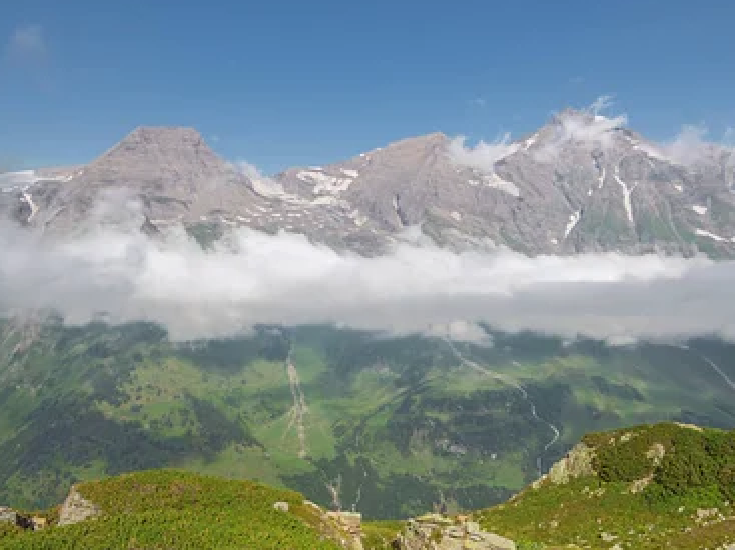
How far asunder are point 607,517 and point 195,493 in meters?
34.8

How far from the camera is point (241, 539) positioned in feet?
66.4

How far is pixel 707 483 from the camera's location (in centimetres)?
4499

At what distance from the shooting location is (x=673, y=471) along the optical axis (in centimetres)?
4682

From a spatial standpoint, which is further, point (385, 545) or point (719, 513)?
point (719, 513)

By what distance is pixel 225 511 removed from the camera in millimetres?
24907

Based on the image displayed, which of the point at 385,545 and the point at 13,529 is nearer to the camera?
the point at 13,529

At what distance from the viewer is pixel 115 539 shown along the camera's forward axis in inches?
754

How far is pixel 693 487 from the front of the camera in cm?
4515

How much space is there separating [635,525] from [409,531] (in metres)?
23.2

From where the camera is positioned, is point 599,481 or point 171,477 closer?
point 171,477

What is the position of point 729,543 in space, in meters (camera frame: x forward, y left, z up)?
(36.20, -24.71, -18.39)

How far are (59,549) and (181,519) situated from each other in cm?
476

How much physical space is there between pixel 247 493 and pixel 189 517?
19.9 feet

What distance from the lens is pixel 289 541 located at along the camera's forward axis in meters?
20.7

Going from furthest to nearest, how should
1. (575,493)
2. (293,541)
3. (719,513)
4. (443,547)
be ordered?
(575,493), (719,513), (443,547), (293,541)

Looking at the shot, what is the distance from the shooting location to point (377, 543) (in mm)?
33231

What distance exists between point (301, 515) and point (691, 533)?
96.4ft

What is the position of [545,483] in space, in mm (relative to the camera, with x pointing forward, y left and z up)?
(55722, -18051, -21116)

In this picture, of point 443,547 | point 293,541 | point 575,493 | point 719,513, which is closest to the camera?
point 293,541

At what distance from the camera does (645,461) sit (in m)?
50.0

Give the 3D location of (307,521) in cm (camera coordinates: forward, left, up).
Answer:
(2746, 269, -1175)

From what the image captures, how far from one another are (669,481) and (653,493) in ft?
5.63
